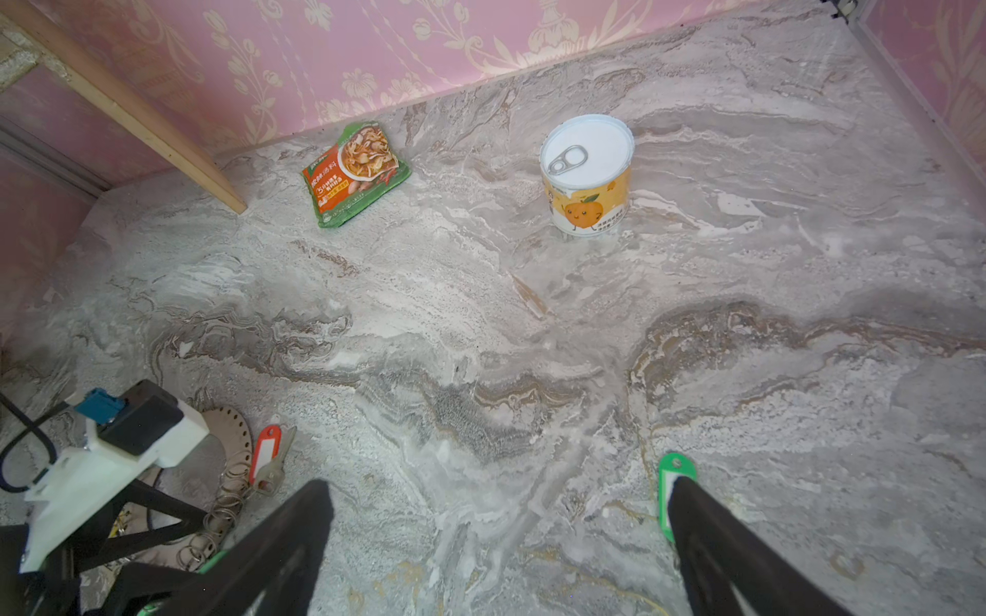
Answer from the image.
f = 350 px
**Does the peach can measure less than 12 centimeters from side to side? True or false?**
true

